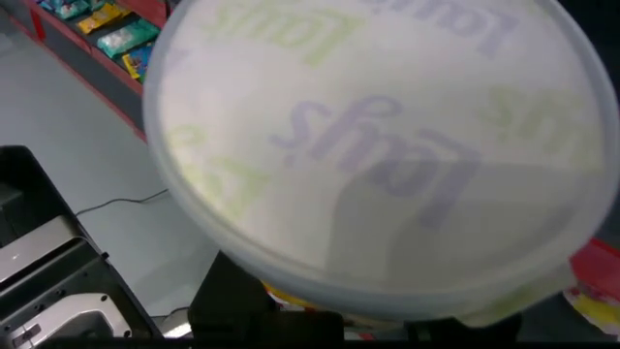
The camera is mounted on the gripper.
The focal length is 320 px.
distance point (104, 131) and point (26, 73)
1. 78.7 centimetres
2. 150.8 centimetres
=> 1
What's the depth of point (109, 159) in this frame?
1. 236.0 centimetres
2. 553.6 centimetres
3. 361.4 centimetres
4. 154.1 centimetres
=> 4
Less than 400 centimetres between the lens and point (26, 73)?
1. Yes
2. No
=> 1
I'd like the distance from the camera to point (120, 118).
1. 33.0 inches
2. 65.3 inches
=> 2
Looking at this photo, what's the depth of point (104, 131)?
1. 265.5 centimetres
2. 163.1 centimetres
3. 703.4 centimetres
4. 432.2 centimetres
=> 2
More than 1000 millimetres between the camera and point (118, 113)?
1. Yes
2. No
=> 1
